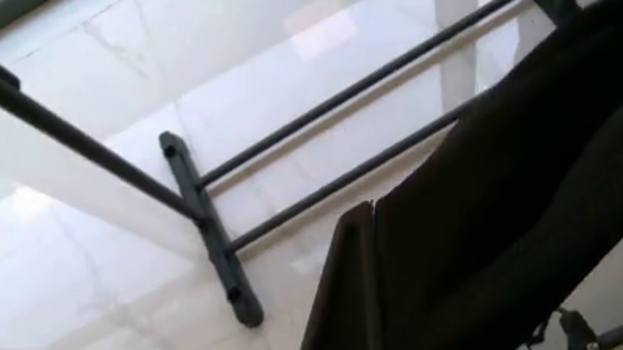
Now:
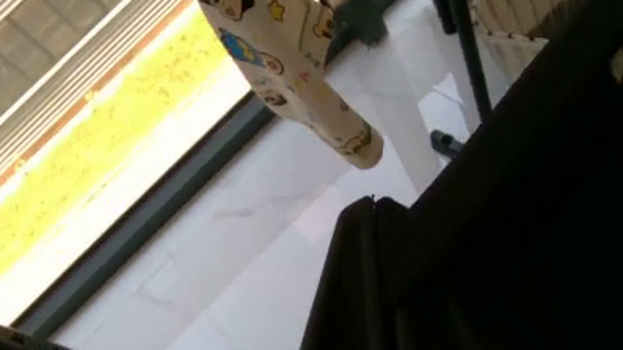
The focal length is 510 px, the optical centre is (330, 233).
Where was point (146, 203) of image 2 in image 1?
out of view
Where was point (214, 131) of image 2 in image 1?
out of view
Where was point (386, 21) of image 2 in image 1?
out of view
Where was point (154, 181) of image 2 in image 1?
out of view
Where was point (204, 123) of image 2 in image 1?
out of view
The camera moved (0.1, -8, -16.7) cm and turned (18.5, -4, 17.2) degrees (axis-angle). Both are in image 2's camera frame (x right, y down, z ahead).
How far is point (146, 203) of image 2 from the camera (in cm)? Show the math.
Match in image 1: out of view, so can't triangulate
Depth ≈ 156.9 cm
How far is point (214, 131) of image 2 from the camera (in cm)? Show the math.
Match in image 1: out of view, so can't triangulate
Depth ≈ 160.2 cm
